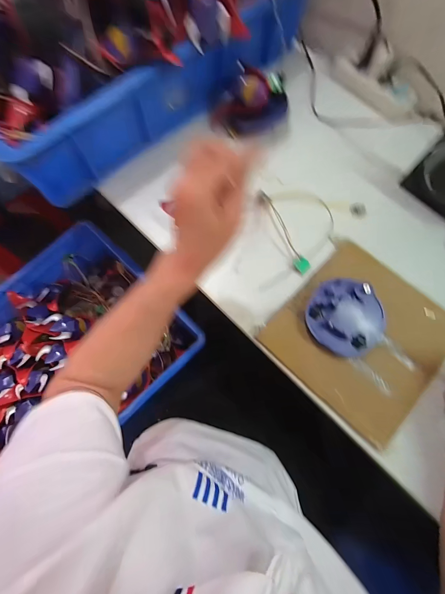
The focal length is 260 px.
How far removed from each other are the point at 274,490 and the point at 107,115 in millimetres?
590

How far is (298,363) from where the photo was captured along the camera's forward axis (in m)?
0.38

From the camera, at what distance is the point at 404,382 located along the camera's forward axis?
0.36 metres

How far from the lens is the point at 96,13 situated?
1.232 ft

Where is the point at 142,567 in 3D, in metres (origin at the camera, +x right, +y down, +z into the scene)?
(-0.046, 0.155, 0.151)

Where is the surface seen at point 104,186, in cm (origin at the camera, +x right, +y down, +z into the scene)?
(-20.8, -19.3, 46.2)

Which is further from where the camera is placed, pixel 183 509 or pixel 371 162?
pixel 371 162

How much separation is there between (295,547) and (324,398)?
0.17 meters

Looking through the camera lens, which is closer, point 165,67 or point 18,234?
point 165,67

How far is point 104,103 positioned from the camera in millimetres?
384

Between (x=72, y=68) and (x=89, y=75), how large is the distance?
0.02 meters

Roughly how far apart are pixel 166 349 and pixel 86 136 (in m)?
0.42

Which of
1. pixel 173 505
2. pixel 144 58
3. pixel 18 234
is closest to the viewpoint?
pixel 173 505

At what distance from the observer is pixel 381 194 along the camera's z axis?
0.46 m

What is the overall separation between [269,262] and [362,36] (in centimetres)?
46.0

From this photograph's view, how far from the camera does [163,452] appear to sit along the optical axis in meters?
0.39

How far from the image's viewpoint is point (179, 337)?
0.64 meters

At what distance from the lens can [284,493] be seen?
0.36 metres

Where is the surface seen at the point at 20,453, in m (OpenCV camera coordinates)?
(-0.152, 0.117, 0.197)

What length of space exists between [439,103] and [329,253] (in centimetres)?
34.1

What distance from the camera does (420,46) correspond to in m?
0.46

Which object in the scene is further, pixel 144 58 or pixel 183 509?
pixel 144 58

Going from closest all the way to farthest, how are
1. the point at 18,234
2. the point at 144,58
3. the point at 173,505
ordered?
the point at 173,505, the point at 144,58, the point at 18,234
